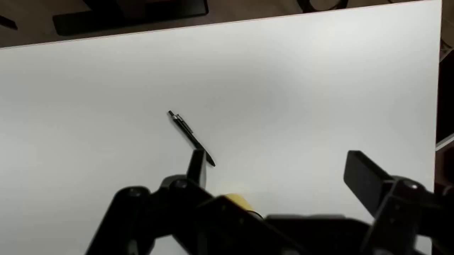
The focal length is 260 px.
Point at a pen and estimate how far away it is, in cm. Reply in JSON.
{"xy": [182, 125], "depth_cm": 47.1}
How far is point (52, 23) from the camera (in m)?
1.16
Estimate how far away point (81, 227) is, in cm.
46.6
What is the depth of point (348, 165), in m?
0.16
